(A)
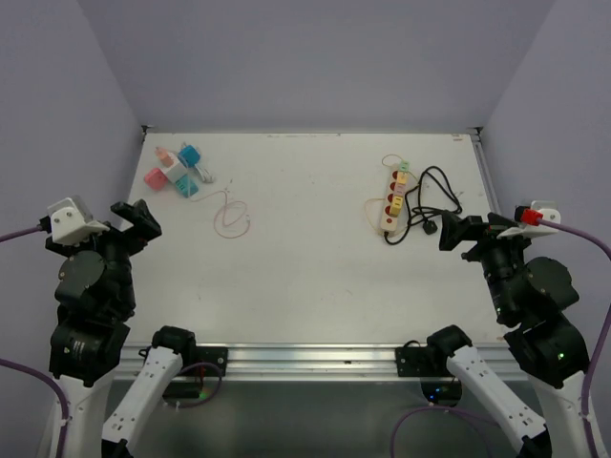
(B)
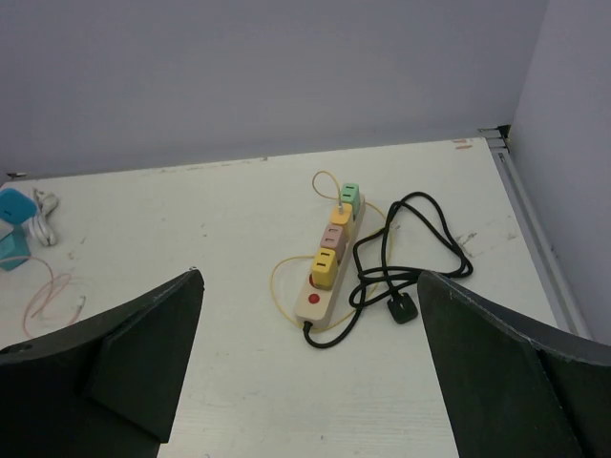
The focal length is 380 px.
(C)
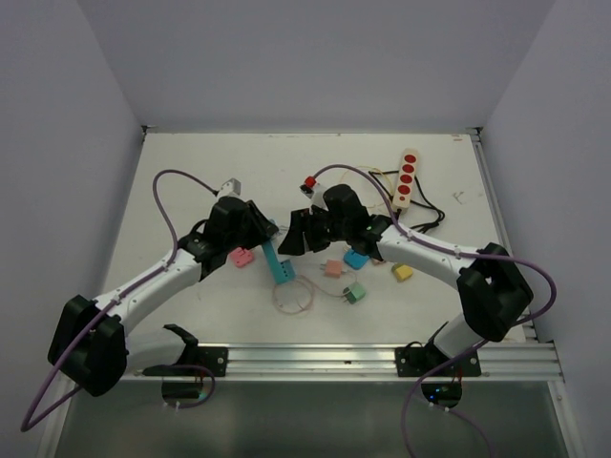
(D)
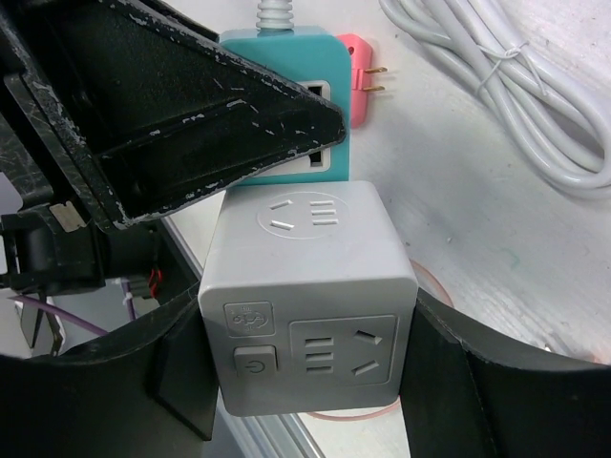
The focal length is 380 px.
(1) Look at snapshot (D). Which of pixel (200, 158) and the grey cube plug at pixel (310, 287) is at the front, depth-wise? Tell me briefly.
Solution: The grey cube plug at pixel (310, 287), I think.
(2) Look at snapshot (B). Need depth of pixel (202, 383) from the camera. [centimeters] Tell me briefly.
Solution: That's 51.0 centimetres.
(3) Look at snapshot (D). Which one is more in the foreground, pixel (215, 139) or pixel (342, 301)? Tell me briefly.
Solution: It looks like pixel (342, 301) is nearer.
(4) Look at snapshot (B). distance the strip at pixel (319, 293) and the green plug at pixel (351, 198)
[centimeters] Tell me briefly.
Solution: About 15.5 centimetres apart.
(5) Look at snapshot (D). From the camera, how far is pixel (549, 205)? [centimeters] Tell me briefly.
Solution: Roughly 20.9 centimetres from the viewpoint.
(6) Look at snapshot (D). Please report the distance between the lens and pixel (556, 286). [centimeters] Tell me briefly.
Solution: The camera is 20.9 centimetres from pixel (556, 286).
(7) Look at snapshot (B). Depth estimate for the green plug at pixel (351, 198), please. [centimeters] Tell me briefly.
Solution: 57.8 centimetres.
